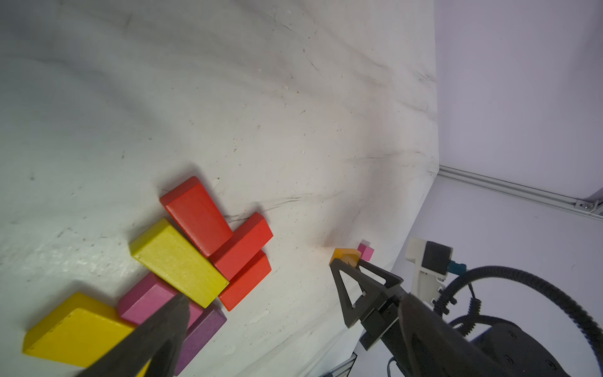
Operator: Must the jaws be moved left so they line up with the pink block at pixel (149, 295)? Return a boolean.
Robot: true
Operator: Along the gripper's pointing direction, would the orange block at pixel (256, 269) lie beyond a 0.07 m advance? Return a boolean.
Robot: true
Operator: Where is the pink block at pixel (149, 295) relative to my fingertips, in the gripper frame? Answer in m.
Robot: left by 0.107 / down by 0.048 / forward by 0.042
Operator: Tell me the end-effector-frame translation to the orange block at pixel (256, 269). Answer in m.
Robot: left by 0.043 / down by 0.090 / forward by 0.104
